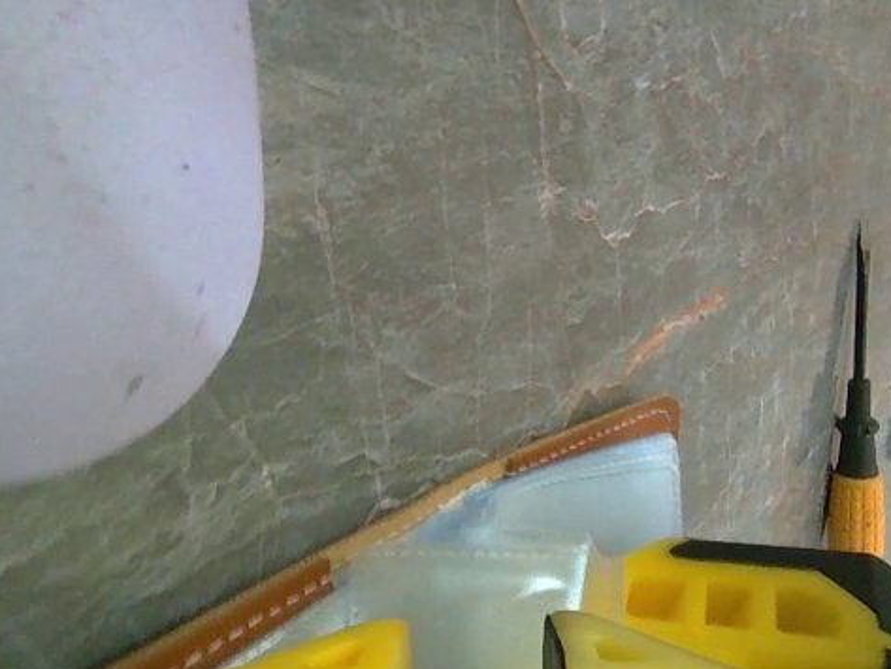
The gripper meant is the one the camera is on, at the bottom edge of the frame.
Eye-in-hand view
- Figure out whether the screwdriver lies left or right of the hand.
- right
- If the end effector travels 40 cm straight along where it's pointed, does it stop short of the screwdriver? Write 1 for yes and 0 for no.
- 0
